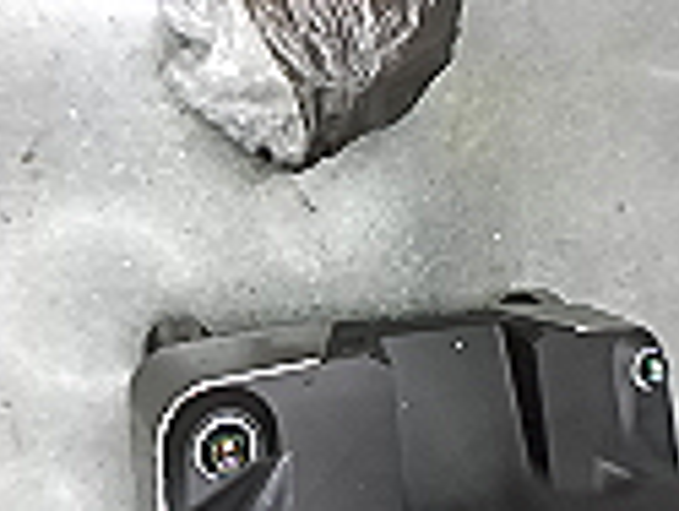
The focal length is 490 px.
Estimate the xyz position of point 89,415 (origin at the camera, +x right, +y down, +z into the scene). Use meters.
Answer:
(-0.332, 0.214, 0.669)

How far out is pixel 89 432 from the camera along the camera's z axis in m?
0.67

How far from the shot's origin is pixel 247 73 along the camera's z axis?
1.833 ft

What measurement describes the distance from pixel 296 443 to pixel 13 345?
418mm

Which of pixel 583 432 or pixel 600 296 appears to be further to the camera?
pixel 600 296

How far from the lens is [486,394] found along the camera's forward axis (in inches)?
23.37

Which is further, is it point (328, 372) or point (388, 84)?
point (388, 84)

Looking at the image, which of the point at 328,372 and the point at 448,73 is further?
the point at 448,73

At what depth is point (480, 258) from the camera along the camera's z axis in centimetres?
89.6

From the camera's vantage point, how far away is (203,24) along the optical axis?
600 millimetres

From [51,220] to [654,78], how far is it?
3.978 feet

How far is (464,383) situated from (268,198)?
1.239 feet

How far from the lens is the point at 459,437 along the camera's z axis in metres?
0.57

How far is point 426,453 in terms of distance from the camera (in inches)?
21.53

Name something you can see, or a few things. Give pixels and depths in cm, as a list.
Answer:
- trash bag [344,62]: 54.9 cm

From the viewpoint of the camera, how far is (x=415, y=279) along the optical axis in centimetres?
83.9

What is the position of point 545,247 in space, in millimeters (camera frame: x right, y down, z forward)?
(409, -16, 961)

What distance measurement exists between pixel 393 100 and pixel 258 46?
191mm
